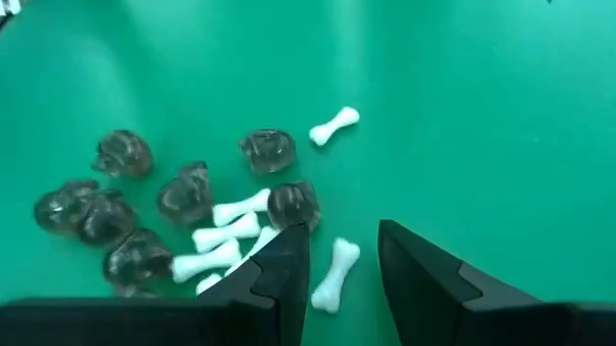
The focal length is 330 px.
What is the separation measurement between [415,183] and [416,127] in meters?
0.03

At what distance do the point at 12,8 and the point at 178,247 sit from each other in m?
0.25

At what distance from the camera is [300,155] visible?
14.6 cm

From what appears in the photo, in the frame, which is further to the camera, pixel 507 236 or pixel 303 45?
pixel 303 45

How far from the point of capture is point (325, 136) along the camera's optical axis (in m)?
0.14

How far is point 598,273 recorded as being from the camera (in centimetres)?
10.6

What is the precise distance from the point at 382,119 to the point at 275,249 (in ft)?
0.31

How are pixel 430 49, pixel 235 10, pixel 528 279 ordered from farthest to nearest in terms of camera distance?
pixel 235 10
pixel 430 49
pixel 528 279

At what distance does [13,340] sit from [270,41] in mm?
186

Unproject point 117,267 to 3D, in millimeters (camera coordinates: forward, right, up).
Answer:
(117, -68, -34)

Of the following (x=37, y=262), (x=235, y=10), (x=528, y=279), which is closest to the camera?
(x=528, y=279)

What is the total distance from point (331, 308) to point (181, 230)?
0.217 feet

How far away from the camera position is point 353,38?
18.7 centimetres

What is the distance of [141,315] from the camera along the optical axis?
3.4cm

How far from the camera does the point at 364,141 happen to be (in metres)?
0.15

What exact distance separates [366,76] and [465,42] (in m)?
0.06

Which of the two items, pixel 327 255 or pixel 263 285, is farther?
pixel 327 255

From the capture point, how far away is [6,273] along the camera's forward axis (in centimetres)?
13.0

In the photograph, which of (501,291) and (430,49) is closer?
(501,291)

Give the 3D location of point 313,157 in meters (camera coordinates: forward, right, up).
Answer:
(0.145, 0.002, 0.007)

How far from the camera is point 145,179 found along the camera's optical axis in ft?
0.48

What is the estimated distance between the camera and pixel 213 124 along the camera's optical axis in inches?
6.37

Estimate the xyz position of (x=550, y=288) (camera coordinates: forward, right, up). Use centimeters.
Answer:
(10.6, 8.0, -3.8)
